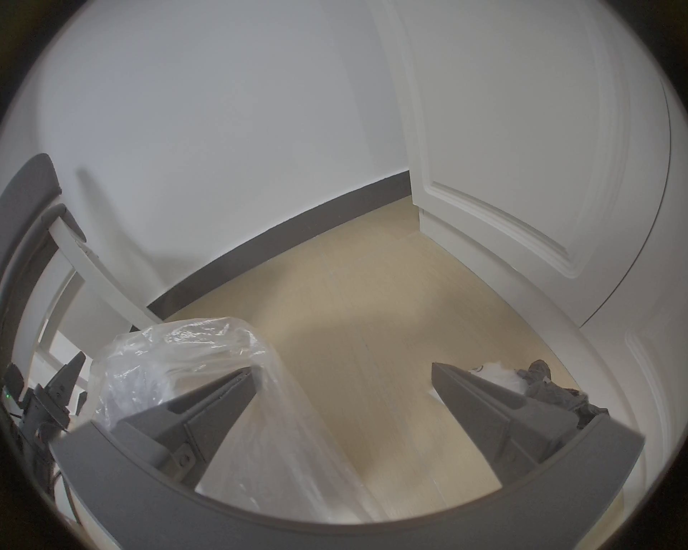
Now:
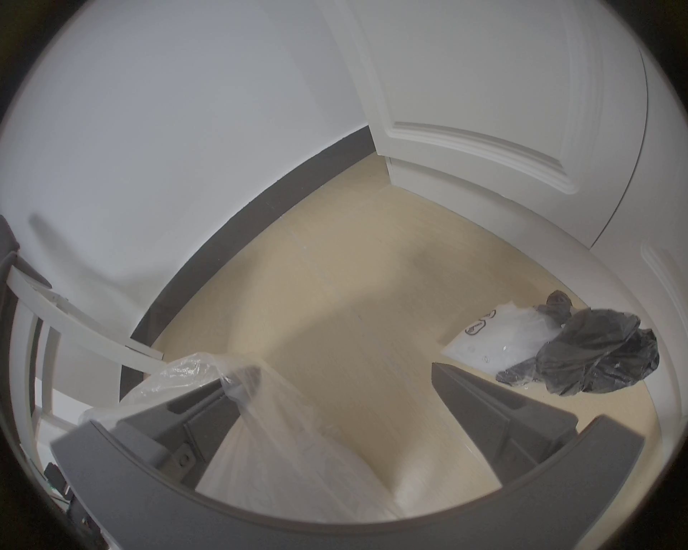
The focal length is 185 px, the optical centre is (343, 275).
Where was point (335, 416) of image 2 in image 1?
[324, 425]
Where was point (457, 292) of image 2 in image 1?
[455, 342]
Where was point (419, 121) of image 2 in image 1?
[454, 186]
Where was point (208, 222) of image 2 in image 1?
[249, 227]
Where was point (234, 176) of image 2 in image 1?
[282, 193]
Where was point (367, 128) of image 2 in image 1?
[407, 173]
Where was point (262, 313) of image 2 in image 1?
[280, 320]
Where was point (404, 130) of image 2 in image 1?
[439, 190]
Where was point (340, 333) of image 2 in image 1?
[346, 355]
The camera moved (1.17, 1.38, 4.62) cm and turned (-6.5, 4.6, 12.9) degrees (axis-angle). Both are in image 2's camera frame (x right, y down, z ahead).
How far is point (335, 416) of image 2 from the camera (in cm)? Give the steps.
Match in image 1: (324, 425)
Lens distortion: too large to triangulate
Depth by eye ≈ 21.1 cm
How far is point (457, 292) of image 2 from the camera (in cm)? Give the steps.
Match in image 1: (455, 342)
Lens distortion: too large to triangulate
Depth by eye ≈ 24.2 cm
